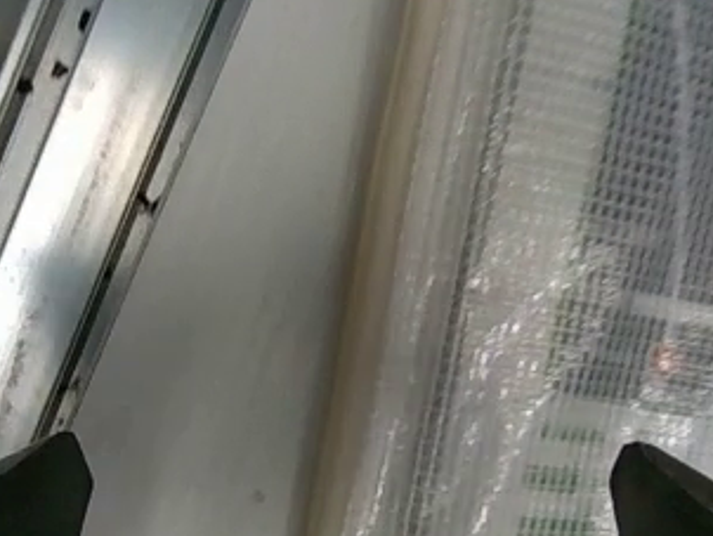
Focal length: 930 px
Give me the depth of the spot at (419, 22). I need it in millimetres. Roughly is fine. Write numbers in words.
One hundred eighty-two millimetres
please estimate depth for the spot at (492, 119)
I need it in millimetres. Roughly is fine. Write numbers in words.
One hundred eighty-six millimetres
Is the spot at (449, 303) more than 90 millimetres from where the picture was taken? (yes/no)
Yes
